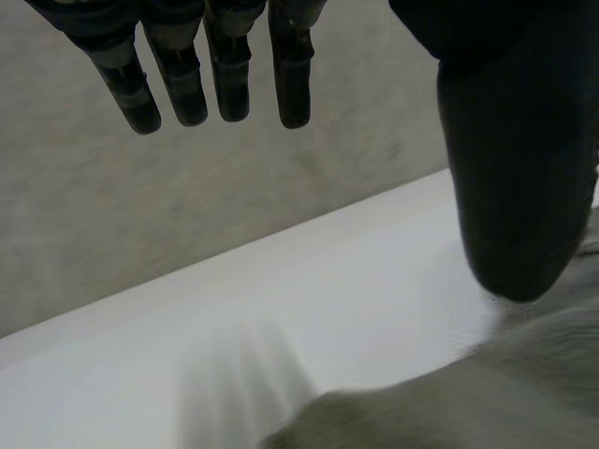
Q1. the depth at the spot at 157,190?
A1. 23.5 in

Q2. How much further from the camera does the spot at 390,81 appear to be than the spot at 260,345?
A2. 13.5 in

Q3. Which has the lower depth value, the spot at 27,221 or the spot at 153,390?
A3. The spot at 153,390

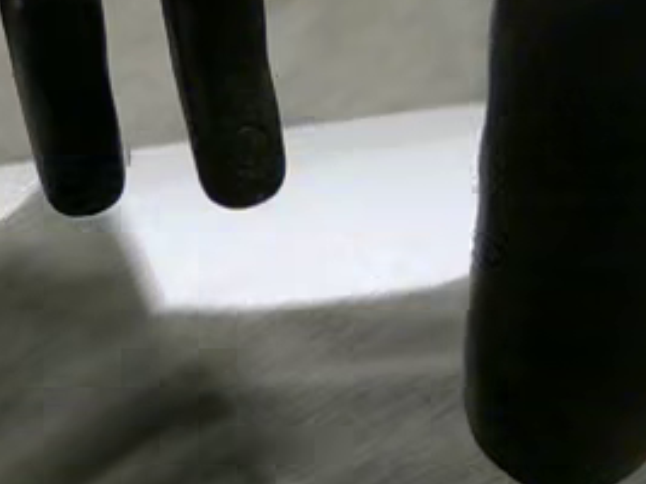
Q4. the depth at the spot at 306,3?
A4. 32.8 in

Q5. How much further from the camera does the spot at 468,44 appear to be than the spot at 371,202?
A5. 16.4 in

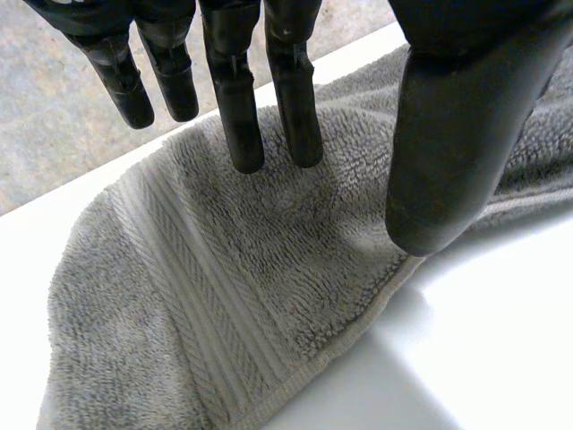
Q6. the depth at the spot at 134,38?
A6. 23.4 in

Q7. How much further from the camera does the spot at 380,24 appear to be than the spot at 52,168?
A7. 6.2 in

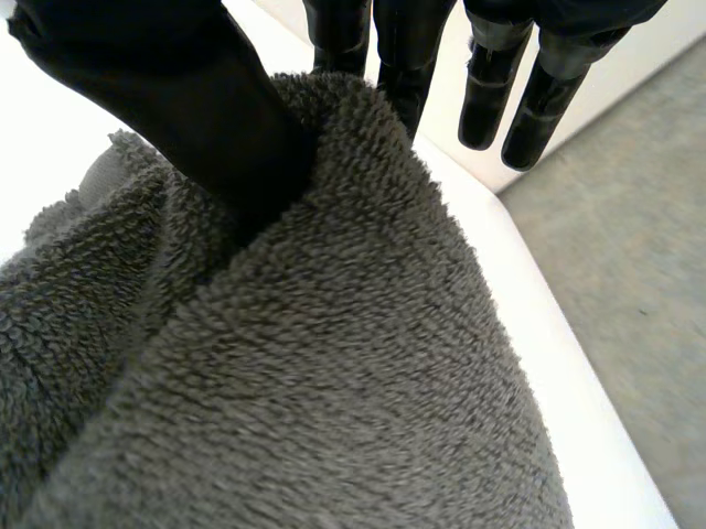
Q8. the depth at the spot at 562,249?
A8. 30.1 in

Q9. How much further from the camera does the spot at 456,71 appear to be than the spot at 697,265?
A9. 3.9 in

